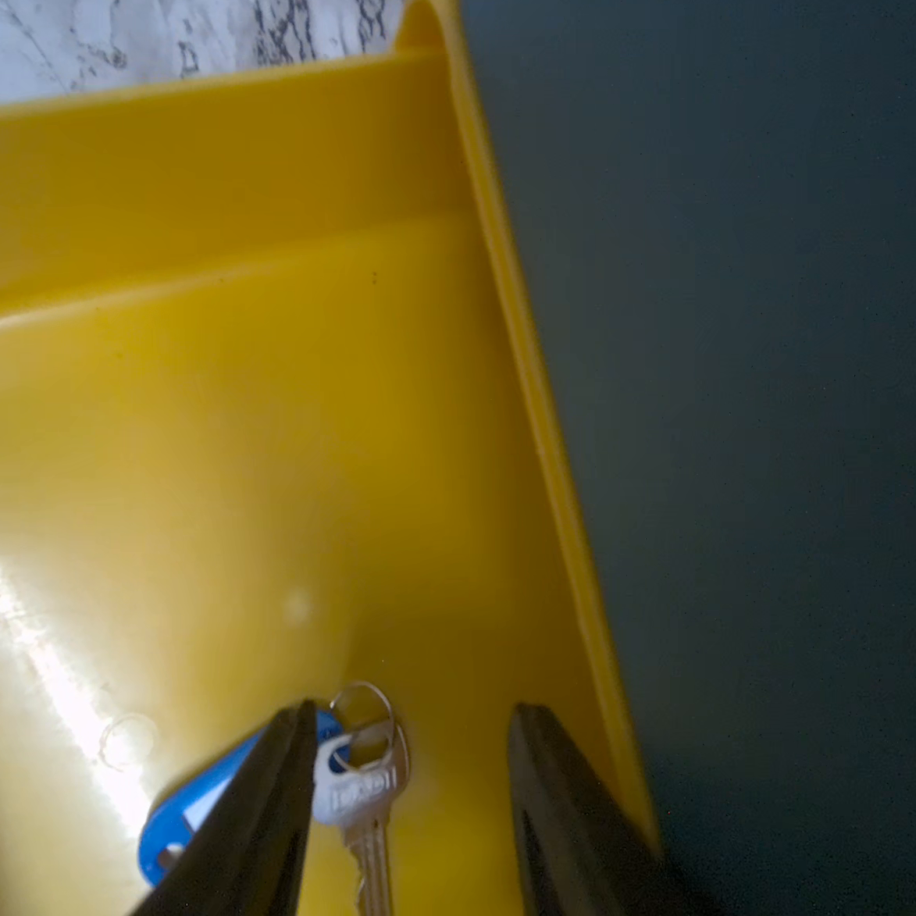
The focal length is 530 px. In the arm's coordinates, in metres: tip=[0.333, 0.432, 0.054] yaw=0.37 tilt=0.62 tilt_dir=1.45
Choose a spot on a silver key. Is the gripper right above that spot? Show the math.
Silver key: pixel (365, 797)
Where the gripper would land: (355, 675)
Gap right in the picture ≈ 0.001 m
Gap up in the picture ≈ -0.024 m
Picture right, in the arm's axes = (cos(yaw), sin(yaw)) = (cos(0.37), sin(0.37)) = (0.932, 0.362)
Picture up, in the arm's axes = (-sin(yaw), cos(yaw)) = (-0.362, 0.932)
Move = gap right * picture right + gap up * picture up = 0.001 * (0.932, 0.362) + (-0.024) * (-0.362, 0.932) = (0.010, -0.022) m
Target = tip + move = (0.333, 0.432) + (0.010, -0.022) = (0.343, 0.410) m
Distance to move = sqrt(0.010^2 + (-0.022)^2) = 0.024 m
Lined up (within 0.02 m)? 0.024 >= 0.02, so no
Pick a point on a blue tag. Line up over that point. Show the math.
Blue tag: pixel (173, 827)
Where the gripper would land: (355, 675)
Gap right in the picture ≈ -0.041 m
Gap up in the picture ≈ -0.027 m
Picture right, in the arm's axes = (cos(yaw), sin(yaw)) = (cos(0.37), sin(0.37)) = (0.932, 0.362)
Picture up, in the arm's axes = (-sin(yaw), cos(yaw)) = (-0.362, 0.932)
Move = gap right * picture right + gap up * picture up = -0.041 * (0.932, 0.362) + (-0.027) * (-0.362, 0.932) = (-0.028, -0.040) m
Target = tip + move = (0.333, 0.432) + (-0.028, -0.040) = (0.305, 0.392) m
Distance to move = sqrt((-0.028)^2 + (-0.040)^2) = 0.049 m
Lined up before moving (within 0.02 m)? 0.049 >= 0.02, so no
